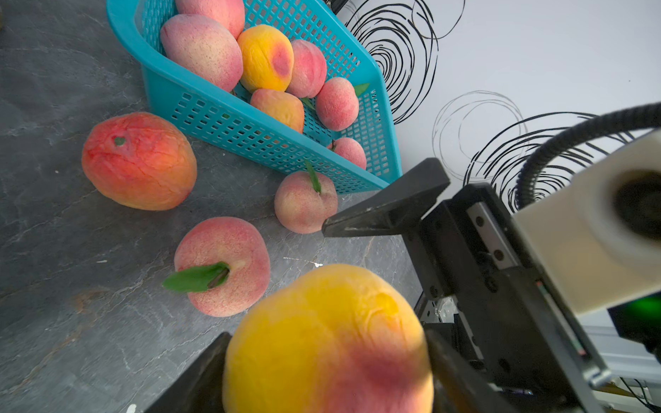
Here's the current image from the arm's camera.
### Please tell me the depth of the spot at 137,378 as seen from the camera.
roughly 17.5 centimetres

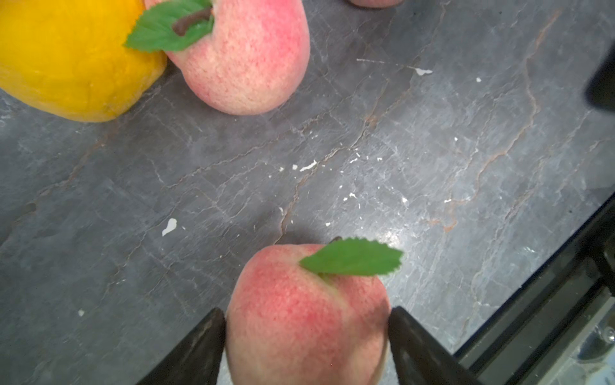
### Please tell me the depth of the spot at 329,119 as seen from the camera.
roughly 16.2 centimetres

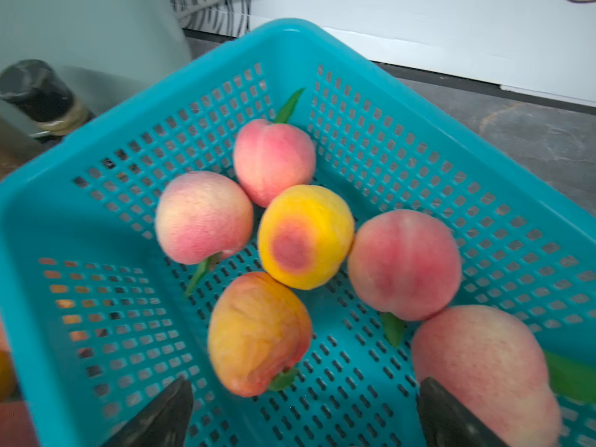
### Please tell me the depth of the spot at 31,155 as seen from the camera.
roughly 24.4 centimetres

